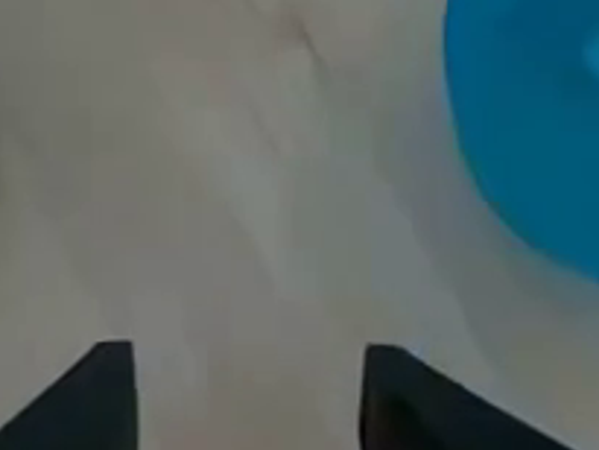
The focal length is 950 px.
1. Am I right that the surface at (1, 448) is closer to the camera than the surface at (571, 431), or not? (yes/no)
yes
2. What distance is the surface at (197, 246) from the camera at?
around 262 millimetres
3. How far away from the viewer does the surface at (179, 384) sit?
around 256 millimetres
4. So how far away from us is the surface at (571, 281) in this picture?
around 265 millimetres
